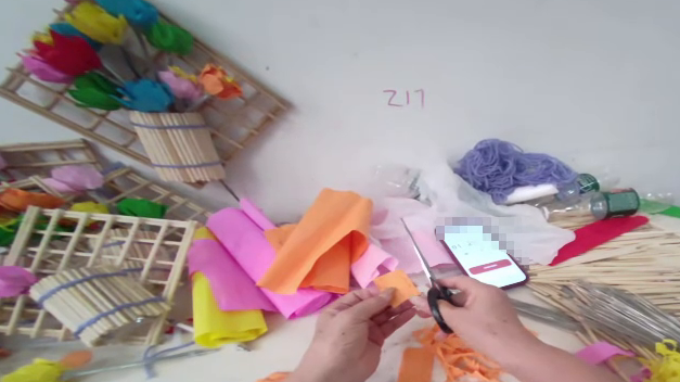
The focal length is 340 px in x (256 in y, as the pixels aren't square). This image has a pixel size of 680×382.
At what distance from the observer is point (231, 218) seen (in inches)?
22.72

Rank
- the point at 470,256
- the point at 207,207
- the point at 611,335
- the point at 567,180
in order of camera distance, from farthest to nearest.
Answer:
the point at 207,207
the point at 567,180
the point at 470,256
the point at 611,335

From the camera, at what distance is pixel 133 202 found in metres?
0.570

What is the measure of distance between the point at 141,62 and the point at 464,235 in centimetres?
47.9

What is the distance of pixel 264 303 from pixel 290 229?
0.139 meters

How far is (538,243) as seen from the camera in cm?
41.5

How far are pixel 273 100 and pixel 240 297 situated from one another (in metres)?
0.371

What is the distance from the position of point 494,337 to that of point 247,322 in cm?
28.4

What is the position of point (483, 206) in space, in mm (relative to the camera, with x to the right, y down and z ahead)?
(234, 24, 550)

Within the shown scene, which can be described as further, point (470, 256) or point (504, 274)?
point (470, 256)

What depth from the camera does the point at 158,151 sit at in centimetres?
57.1

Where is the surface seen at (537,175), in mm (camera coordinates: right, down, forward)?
(322, -47, 536)

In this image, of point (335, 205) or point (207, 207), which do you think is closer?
point (335, 205)

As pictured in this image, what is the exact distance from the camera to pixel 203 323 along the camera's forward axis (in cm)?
38.1

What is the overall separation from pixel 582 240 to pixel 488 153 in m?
0.242

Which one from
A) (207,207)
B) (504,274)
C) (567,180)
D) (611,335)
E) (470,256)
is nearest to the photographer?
(611,335)

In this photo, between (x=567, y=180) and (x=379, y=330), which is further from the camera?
(x=567, y=180)

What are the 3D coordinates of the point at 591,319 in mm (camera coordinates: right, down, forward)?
(262, 172, 280)

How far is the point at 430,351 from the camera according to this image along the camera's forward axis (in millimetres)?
303

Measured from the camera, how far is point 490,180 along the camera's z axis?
0.557 meters

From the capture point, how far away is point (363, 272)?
424 millimetres

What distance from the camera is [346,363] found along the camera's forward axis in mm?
237

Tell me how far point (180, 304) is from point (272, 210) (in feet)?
0.902
